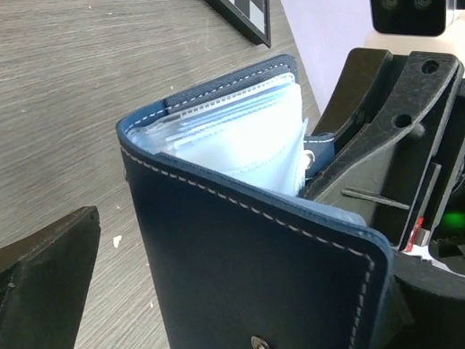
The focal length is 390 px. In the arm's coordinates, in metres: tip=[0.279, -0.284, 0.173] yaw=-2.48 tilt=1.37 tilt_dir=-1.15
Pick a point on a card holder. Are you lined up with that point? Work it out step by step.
Card holder: pixel (269, 323)
Spot straight below the gripper: (13, 258)
Offset right in the image ~ -0.019 m, ignoring height (the point only appears right of the landing spot because of the viewpoint)
Offset up in the image ~ -0.039 m
Image right, in the arm's axes = (cos(yaw), sin(yaw)) = (cos(-2.48), sin(-2.48)) = (-0.789, -0.614)
Image up, in the arm's axes = (-sin(yaw), cos(yaw)) = (0.614, -0.789)
Move = offset right * image right + offset up * image up = -0.019 * (-0.789, -0.614) + (-0.039) * (0.614, -0.789) = (-0.009, 0.042) m
New position = tip + move = (0.279, -0.284) + (-0.009, 0.042) = (0.270, -0.242) m
Length of the move = sqrt((-0.009)**2 + 0.042**2) = 0.043 m
Lined up (within 0.02 m)? 0.043 >= 0.02, so no
